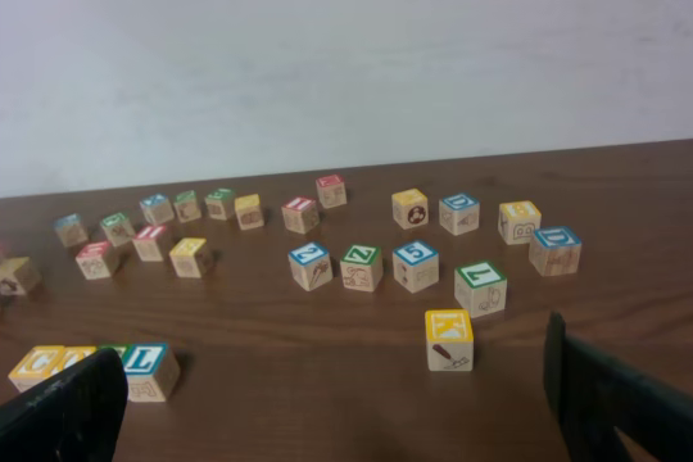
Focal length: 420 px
A gripper closing on the yellow block at (448, 325) needs an opening of about 0.03 metres.
